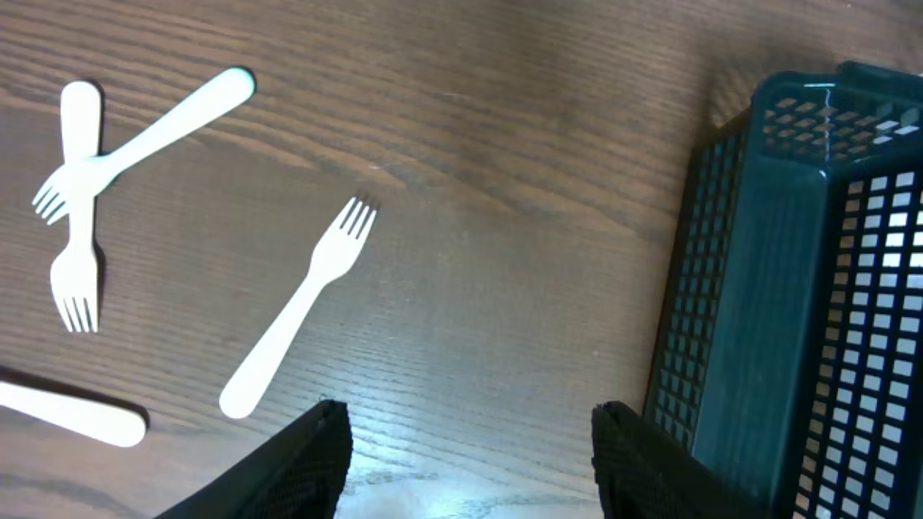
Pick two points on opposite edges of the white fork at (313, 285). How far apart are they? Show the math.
True size: about 16.4 cm
Opposite edges: (227, 416), (368, 204)
Apparent size = sqrt((368 - 227)^2 + (416 - 204)^2) = 255 px
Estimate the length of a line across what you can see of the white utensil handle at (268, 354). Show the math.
True size: about 10.3 cm
Opposite edges: (227, 416), (316, 283)
Apparent size = sqrt((316 - 227)^2 + (416 - 283)^2) = 160 px
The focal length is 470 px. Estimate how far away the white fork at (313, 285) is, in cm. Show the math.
Distance = focal length * true size / apparent size = 470 * 16.4 / 255 = 30.2 cm
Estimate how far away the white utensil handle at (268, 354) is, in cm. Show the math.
Distance = focal length * true size / apparent size = 470 * 10.3 / 160 = 30.3 cm
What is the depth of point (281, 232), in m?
0.31
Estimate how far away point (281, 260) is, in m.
0.31
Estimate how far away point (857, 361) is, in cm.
28.6
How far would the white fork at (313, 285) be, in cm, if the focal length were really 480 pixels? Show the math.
Distance = focal length * true size / apparent size = 480 * 16.4 / 255 = 30.9 cm
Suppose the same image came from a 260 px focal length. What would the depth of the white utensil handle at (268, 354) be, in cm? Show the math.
Distance = focal length * true size / apparent size = 260 * 10.3 / 160 = 16.7 cm
